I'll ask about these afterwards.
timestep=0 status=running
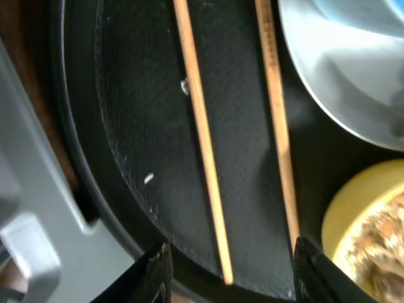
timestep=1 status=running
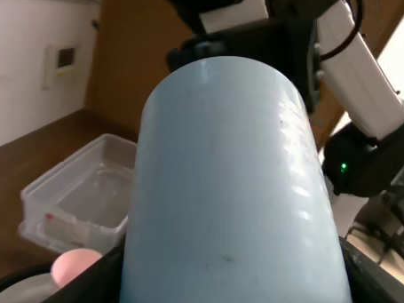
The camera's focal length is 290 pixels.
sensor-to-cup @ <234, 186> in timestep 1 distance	7.0 centimetres
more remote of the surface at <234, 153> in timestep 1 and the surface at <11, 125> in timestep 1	the surface at <11, 125> in timestep 1
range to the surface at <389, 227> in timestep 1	266.3 centimetres
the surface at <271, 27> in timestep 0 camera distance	15.6 centimetres
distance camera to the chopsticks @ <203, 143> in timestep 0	18.1 centimetres
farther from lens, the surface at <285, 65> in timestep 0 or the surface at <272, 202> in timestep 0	the surface at <272, 202> in timestep 0
